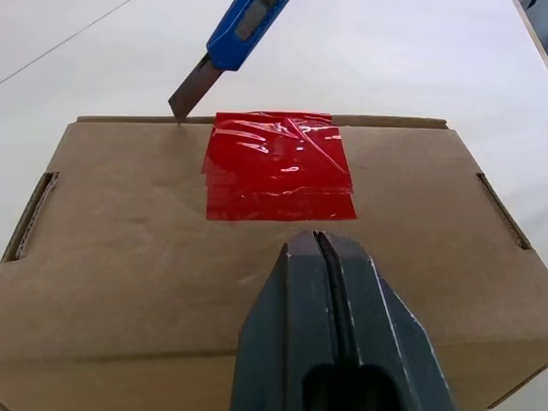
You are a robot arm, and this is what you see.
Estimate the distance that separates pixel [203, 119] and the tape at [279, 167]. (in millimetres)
41 millimetres
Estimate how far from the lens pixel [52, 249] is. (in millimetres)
106 millimetres
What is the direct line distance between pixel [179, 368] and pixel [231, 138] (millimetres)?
82 millimetres
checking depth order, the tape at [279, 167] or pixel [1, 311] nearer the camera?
Pixel [1, 311]
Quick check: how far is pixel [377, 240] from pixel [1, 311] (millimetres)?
97 millimetres
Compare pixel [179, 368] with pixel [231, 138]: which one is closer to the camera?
Pixel [179, 368]
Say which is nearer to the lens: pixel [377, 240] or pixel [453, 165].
Pixel [377, 240]
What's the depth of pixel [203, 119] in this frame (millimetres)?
155 millimetres
